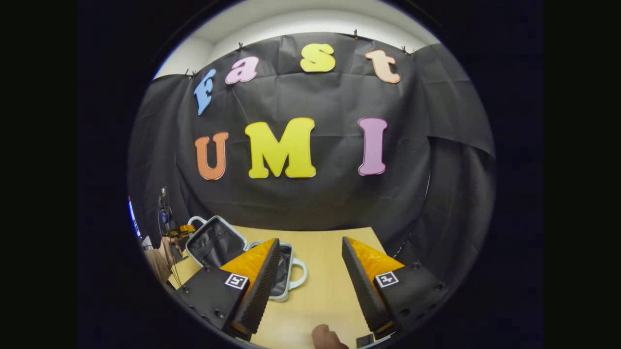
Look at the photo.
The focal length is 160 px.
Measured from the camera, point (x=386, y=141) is 705 millimetres away.
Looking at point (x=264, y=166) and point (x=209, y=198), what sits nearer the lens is point (x=264, y=166).
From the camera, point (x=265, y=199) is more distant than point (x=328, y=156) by 124 millimetres.
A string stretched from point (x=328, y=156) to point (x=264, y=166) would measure 335 millimetres.
